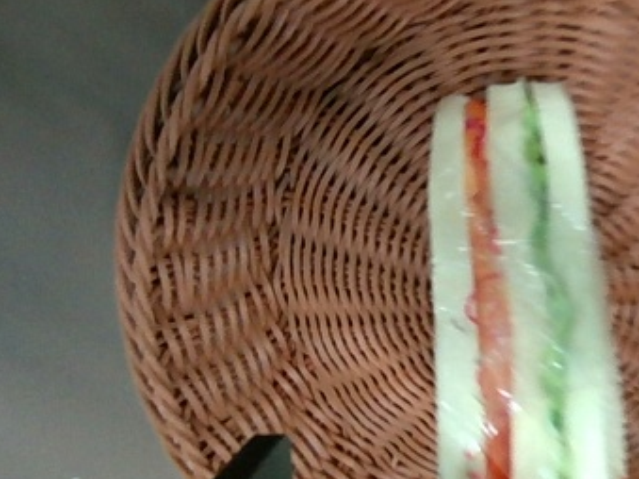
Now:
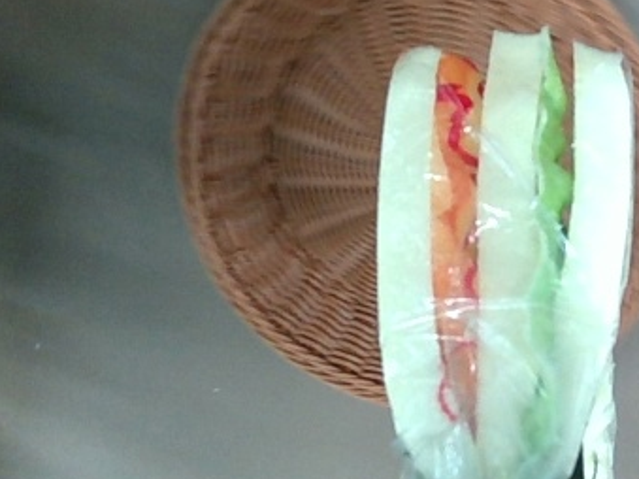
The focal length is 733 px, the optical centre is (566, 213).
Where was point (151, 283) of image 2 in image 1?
[26, 301]
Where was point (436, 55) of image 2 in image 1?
moved
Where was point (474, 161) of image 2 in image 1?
moved
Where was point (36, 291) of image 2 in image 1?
out of view
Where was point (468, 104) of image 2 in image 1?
moved
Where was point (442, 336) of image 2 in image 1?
moved
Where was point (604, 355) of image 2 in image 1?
moved
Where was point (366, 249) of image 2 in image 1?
[385, 367]
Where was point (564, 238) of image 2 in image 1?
moved
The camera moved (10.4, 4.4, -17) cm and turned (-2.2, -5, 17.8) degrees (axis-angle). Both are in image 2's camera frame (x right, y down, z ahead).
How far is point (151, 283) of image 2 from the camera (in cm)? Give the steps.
Match in image 1: (26, 301)
Lens distortion: small
Without the rotation = (26, 301) rotated by (2.2, 5, -17.8) degrees = (166, 410)
Disparity in y = 410 - 283 = 127 px
Pixels from centre = 410 - 213 = 197 px
Depth = (focal length × move down - pixels from centre × move ahead) / disparity = (733 × 4.4 - 197 × (-17)) / 127 = (3225.2 - (-3349)) / 127 = 6574.2 / 127 = 51.8 cm
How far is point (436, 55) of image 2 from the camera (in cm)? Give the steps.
Match in image 1: it moved, so can't triangulate
Estimated depth ≈ 15.1 cm
